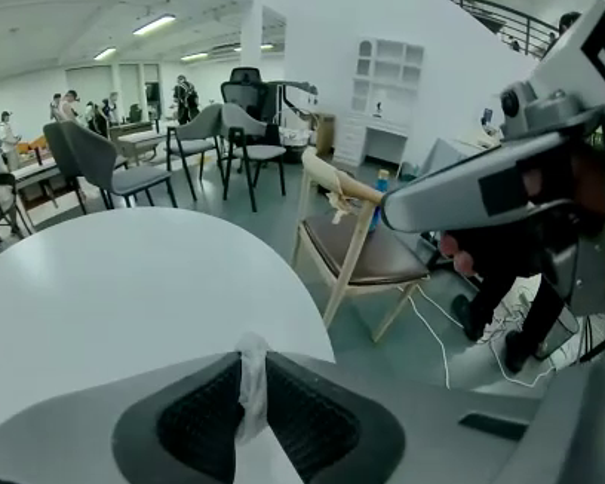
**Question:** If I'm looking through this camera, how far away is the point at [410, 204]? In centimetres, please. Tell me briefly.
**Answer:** The depth of the point at [410, 204] is 13.2 cm.

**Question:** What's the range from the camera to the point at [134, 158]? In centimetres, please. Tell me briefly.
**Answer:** The point at [134, 158] sits 200.3 cm from the camera.

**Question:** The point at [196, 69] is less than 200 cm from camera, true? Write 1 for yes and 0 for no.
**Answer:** 0

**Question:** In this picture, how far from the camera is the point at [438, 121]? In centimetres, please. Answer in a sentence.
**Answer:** From the viewpoint of this photo, the point at [438, 121] is 296.5 cm away.

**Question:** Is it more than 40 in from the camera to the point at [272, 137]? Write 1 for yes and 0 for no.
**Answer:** 1

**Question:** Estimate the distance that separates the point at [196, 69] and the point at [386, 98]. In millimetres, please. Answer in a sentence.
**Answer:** In the real scene, the point at [196, 69] and the point at [386, 98] are separated by 4143 mm, point to point.

